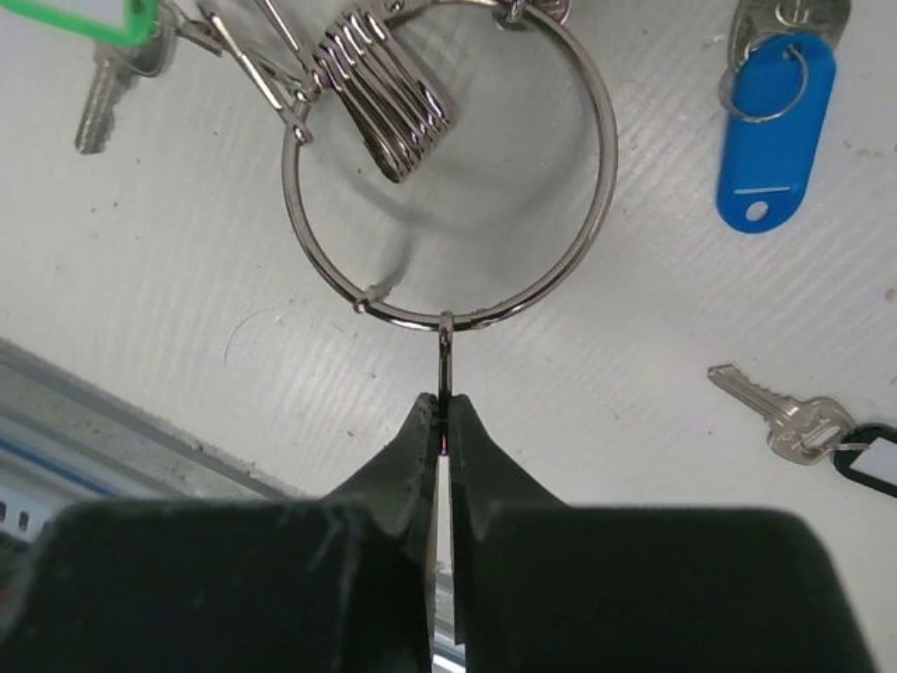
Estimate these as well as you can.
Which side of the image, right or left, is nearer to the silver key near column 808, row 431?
right
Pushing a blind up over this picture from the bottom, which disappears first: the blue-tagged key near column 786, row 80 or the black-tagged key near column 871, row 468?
the black-tagged key
